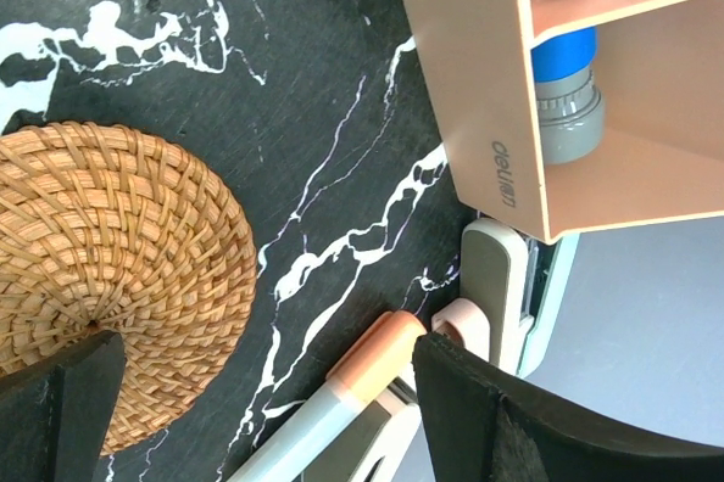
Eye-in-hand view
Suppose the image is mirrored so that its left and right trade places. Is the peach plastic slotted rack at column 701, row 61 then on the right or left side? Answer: Left.
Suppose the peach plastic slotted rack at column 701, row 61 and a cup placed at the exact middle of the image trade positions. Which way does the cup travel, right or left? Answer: Right.
